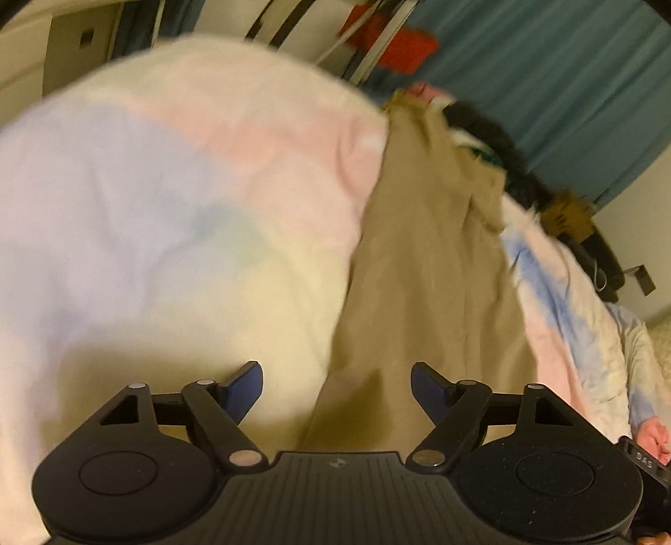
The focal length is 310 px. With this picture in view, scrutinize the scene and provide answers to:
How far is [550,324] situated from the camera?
434 mm

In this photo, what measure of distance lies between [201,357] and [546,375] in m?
0.408

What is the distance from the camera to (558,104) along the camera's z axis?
3.698 ft

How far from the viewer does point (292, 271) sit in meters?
0.216

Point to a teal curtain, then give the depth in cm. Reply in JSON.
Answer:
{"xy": [565, 84], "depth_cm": 102.3}

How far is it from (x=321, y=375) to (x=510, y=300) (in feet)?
0.881

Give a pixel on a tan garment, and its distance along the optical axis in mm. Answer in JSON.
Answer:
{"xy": [423, 268], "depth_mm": 282}

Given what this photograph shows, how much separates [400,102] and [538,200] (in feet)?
5.249

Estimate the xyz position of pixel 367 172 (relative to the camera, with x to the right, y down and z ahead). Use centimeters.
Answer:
(3.3, -13.9, 33.9)

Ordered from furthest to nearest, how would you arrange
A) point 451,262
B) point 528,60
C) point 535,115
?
1. point 535,115
2. point 528,60
3. point 451,262

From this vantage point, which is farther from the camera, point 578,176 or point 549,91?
point 578,176

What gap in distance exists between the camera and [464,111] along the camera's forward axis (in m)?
0.988

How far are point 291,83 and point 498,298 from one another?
0.396 m

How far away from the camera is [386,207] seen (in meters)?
0.299

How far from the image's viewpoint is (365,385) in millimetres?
193

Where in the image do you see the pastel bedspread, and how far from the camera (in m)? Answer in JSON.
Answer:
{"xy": [167, 201], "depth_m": 0.189}

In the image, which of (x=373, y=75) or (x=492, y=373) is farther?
(x=373, y=75)

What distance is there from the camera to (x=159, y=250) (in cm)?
17.0

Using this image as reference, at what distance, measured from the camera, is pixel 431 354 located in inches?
9.15

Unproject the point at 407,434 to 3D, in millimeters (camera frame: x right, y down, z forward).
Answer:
(45, 91, 187)
